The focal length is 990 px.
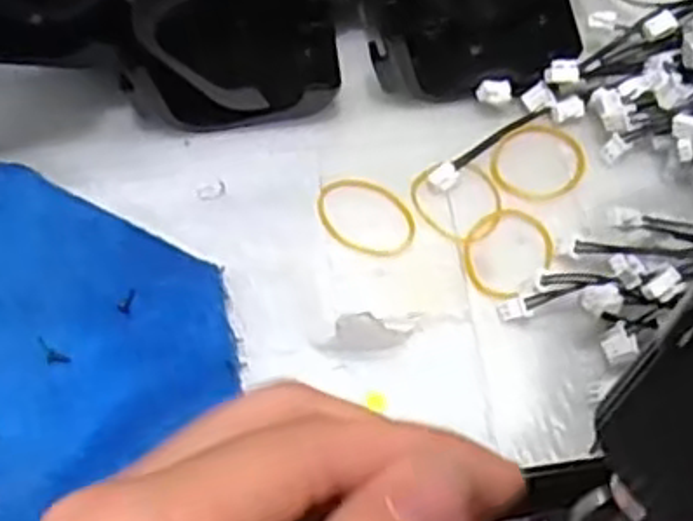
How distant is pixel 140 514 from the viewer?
168mm

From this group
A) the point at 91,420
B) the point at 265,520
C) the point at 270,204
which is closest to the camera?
the point at 265,520

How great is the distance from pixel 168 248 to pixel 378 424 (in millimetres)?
138

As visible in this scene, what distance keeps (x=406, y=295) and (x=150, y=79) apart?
0.105 m

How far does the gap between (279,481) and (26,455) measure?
13.2 centimetres

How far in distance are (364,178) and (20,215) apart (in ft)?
0.359

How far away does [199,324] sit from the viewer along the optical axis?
11.60 inches

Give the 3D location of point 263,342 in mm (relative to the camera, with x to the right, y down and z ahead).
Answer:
(-25, 25, 300)

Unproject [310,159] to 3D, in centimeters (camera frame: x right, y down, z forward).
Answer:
(-1.2, -3.4, 33.4)

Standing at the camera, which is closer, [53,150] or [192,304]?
[192,304]

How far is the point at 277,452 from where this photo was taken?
0.178m

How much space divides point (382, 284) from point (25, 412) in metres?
0.113

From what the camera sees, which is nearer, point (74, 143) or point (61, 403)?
point (61, 403)

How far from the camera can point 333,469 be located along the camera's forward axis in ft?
0.590

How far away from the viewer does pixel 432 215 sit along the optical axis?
12.68 inches

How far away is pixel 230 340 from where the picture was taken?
0.294 meters

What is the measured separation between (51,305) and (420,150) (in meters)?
0.128

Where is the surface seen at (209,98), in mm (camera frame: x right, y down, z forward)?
(-43, -52, 319)

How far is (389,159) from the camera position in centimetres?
33.1

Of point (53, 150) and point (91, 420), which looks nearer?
point (91, 420)

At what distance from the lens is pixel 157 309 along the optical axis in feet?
0.977

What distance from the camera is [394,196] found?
32.4 centimetres

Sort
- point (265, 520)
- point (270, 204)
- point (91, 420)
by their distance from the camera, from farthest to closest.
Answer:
point (270, 204), point (91, 420), point (265, 520)
